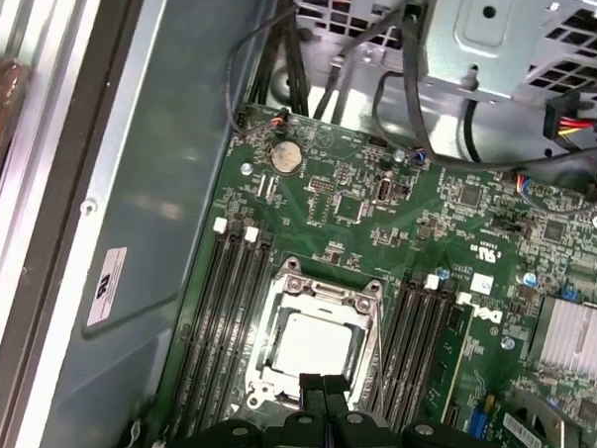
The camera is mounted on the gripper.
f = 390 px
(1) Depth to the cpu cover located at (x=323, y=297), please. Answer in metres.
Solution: 0.251 m
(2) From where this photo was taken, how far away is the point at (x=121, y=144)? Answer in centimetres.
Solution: 11.2 cm
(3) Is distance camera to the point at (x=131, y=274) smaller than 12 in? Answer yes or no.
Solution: yes
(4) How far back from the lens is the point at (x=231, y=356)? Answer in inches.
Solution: 10.0 in
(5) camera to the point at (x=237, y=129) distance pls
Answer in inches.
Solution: 9.5 in
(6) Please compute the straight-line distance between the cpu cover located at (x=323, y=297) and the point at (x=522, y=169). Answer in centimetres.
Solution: 15.0 cm
